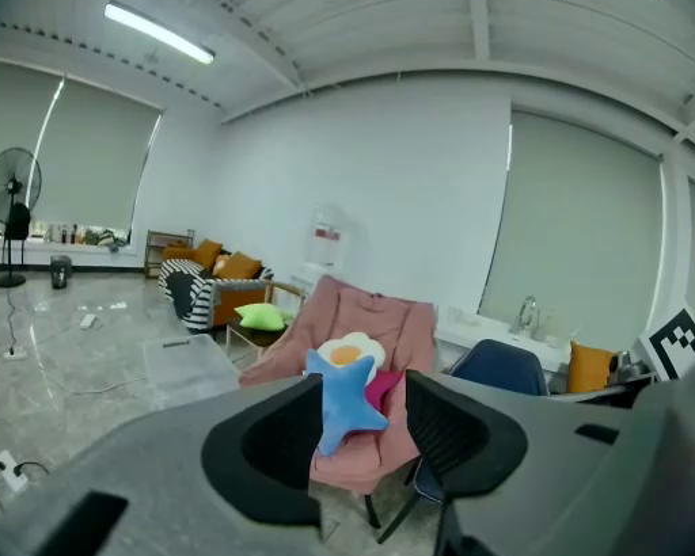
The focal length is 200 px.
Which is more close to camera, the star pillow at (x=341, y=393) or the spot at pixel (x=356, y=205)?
the star pillow at (x=341, y=393)
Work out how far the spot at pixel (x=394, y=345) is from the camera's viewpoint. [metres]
0.97 meters
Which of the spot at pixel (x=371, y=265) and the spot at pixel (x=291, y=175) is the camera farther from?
the spot at pixel (x=291, y=175)
